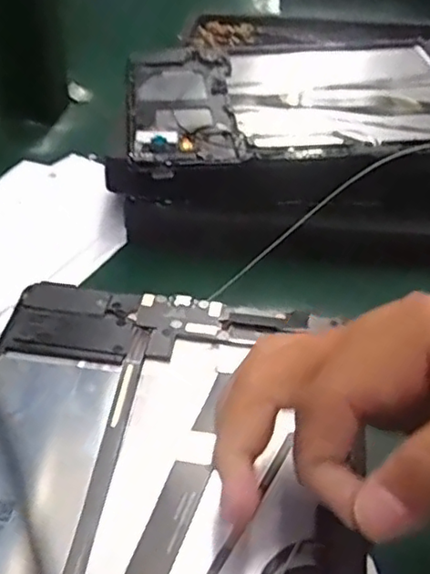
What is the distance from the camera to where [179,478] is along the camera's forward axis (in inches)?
8.47

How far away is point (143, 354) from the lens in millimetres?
259

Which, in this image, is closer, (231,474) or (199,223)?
(231,474)

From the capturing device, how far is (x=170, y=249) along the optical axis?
0.361 m

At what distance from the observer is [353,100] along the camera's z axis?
0.397 meters

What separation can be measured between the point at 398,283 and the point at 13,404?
0.211m

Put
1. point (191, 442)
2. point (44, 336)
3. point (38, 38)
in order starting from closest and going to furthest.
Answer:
point (191, 442), point (44, 336), point (38, 38)

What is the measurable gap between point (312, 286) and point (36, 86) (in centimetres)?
24.8

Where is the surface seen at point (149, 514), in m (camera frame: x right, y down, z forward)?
(-0.022, 0.078, 0.205)

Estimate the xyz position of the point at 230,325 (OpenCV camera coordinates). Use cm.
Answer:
(0.6, 1.8, 27.9)

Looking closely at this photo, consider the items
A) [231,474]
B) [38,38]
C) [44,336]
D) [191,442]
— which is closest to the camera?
[231,474]

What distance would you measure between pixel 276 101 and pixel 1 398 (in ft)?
0.812

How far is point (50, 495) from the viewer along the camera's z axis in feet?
0.679

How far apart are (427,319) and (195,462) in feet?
0.322

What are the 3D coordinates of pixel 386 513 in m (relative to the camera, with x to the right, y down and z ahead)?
(0.044, 0.058, 0.157)

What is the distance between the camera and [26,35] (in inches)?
16.86

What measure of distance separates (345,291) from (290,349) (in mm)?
162

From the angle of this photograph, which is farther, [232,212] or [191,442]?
[232,212]

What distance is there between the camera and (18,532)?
197 mm

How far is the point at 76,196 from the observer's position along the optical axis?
40.0 centimetres

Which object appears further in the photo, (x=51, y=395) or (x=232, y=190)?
(x=232, y=190)

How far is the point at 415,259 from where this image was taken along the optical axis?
34.6cm

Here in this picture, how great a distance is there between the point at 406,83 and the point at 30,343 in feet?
0.969
